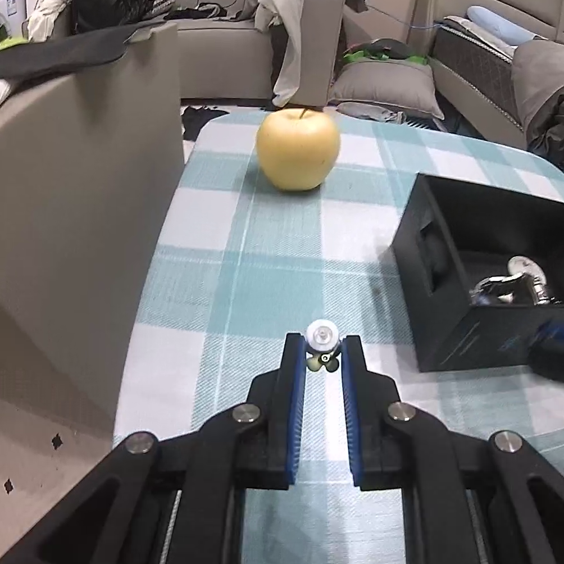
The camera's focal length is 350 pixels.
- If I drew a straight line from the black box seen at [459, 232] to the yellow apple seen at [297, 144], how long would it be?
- About 15.0 cm apart.
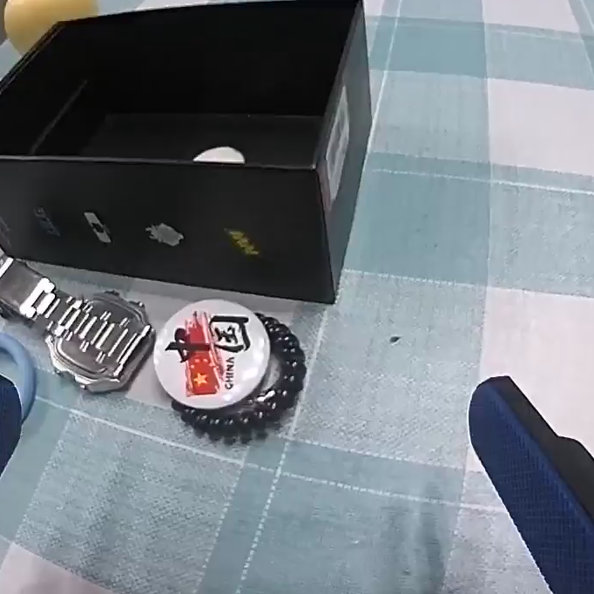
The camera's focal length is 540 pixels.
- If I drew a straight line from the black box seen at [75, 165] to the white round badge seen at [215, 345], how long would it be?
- About 8.2 cm apart.
